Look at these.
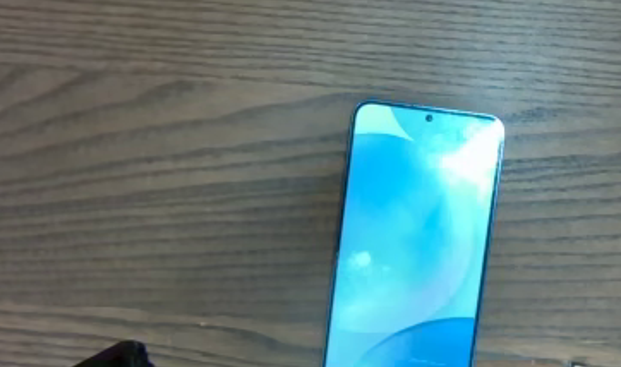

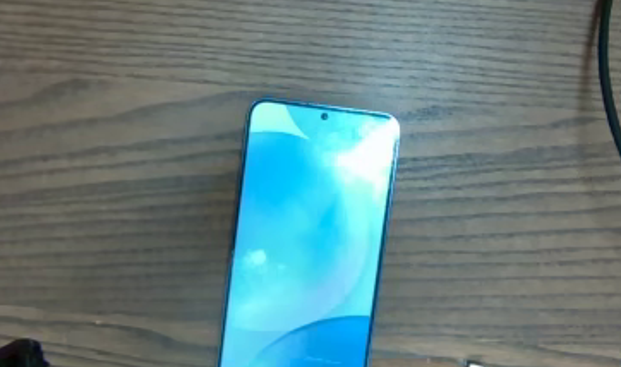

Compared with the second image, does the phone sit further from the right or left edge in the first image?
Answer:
left
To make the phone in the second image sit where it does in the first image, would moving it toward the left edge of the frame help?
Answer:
no
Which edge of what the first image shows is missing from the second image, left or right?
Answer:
left
